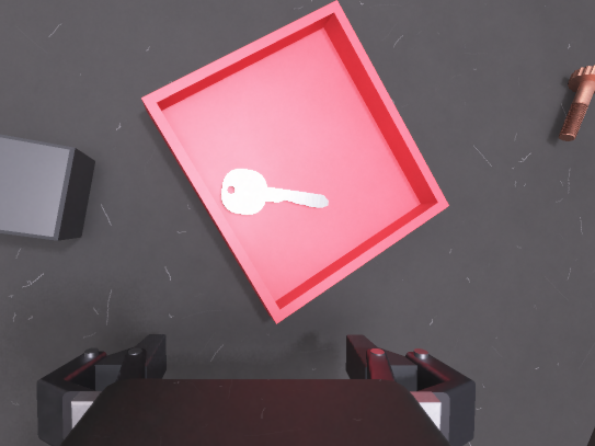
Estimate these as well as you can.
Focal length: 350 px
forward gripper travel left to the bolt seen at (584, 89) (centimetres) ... 7
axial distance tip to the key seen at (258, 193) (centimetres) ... 3
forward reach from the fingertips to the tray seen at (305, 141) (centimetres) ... 4
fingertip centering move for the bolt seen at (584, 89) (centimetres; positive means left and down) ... [-19, -13]
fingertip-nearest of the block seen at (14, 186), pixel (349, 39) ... block seen at (14, 186)
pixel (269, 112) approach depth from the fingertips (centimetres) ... 4
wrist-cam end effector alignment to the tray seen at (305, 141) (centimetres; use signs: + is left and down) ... [-3, -9]
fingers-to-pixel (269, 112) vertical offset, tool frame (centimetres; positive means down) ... -11
